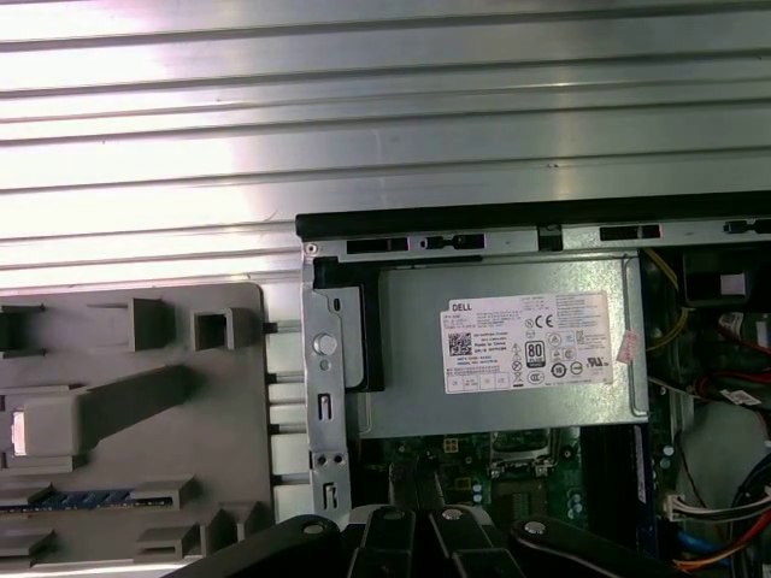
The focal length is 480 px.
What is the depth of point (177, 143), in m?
0.38
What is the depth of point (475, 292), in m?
0.22
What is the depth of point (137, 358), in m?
0.37
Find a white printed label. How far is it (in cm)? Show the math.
Location: (525, 342)
Endpoints: (443, 347), (608, 337)
Span in the image = sqrt((608 - 443)^2 + (347 - 337)^2) = 165 px
Real span: about 7.6 cm
Depth = focal length * real span / span in the image = 480 * 7.6 / 165 = 22.1 cm
